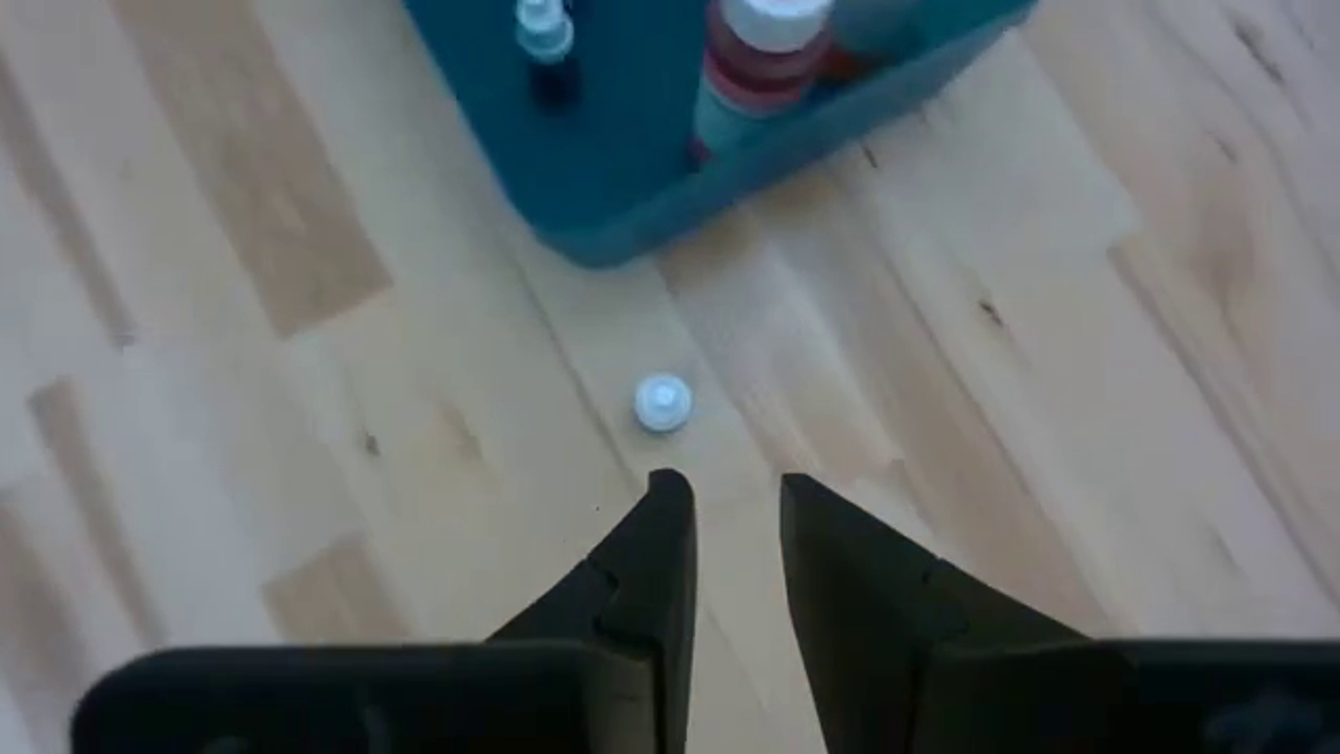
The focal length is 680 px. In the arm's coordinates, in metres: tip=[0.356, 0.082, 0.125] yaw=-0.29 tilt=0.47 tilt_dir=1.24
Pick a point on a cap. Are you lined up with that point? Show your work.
Cap: pixel (662, 401)
Where the gripper would land: (695, 476)
Error right in the picture ≈ -0.012 m
Error up in the picture ≈ 0.023 m
Picture right, in the arm's axes = (cos(yaw), sin(yaw)) = (cos(-0.29), sin(-0.29)) = (0.958, -0.286)
Picture up, in the arm's axes = (-sin(yaw), cos(yaw)) = (0.286, 0.958)
Move = error right × picture right + error up × picture up = -0.012 × (0.958, -0.286) + 0.023 × (0.286, 0.958) = (-0.005, 0.025) m
Goal = tip + move = (0.356, 0.082) + (-0.005, 0.025) = (0.351, 0.107) m
Distance to move = √((-0.005)² + 0.025²) = 0.025 m
Lined up (within 0.02 m)? 0.025 ≥ 0.02, so no
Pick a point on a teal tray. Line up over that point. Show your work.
Teal tray: pixel (608, 189)
Where the gripper would land: (695, 476)
Error right in the picture ≈ -0.033 m
Error up in the picture ≈ 0.108 m
Picture right, in the arm's axes = (cos(yaw), sin(yaw)) = (cos(-0.29), sin(-0.29)) = (0.958, -0.286)
Picture up, in the arm's axes = (-sin(yaw), cos(yaw)) = (0.286, 0.958)
Move = error right × picture right + error up × picture up = -0.033 × (0.958, -0.286) + 0.108 × (0.286, 0.958) = (-0.001, 0.113) m
Goal = tip + move = (0.356, 0.082) + (-0.001, 0.113) = (0.355, 0.195) m
Distance to move = √((-0.001)² + 0.113²) = 0.113 m
Lined up before moving (within 0.02 m)? 0.113 ≥ 0.02, so no
